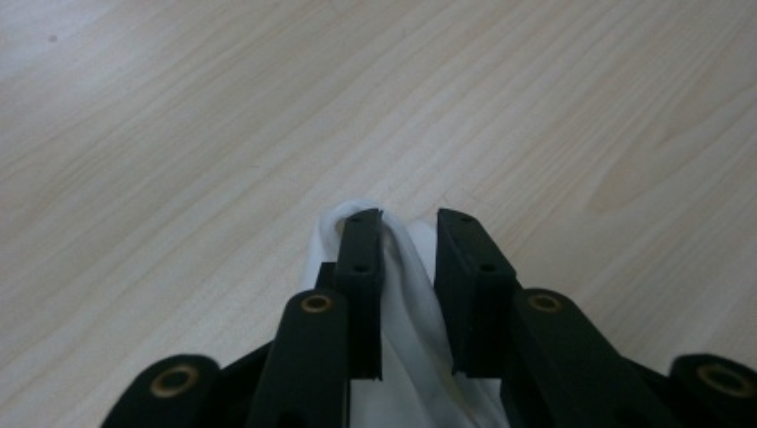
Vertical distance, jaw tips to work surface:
5 centimeters
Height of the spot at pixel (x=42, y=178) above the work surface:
0 centimeters
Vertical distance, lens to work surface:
16 centimeters
